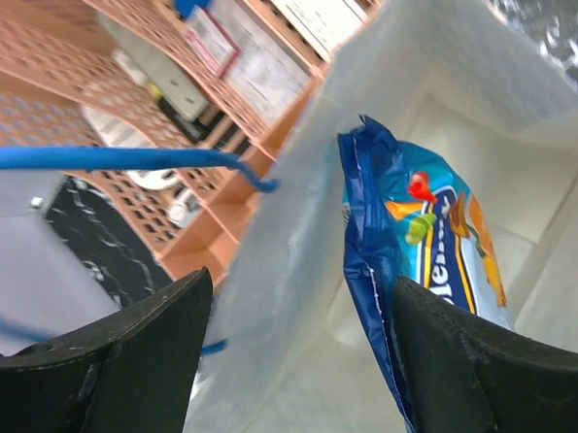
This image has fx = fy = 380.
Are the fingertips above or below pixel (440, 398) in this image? above
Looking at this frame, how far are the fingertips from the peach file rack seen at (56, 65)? roughly 35.7 cm
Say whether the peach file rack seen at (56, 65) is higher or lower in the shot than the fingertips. higher
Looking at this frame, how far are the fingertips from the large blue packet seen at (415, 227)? roughly 5.6 cm
